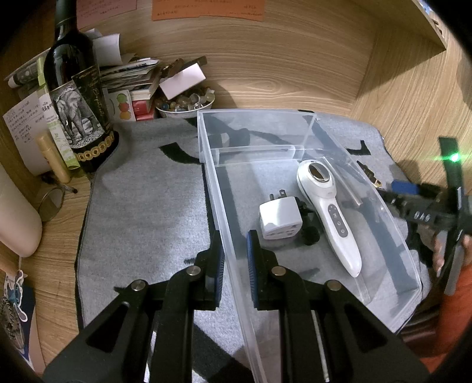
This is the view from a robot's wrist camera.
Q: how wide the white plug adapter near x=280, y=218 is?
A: 1.5in
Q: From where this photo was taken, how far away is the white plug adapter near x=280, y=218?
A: 6.1in, roughly.
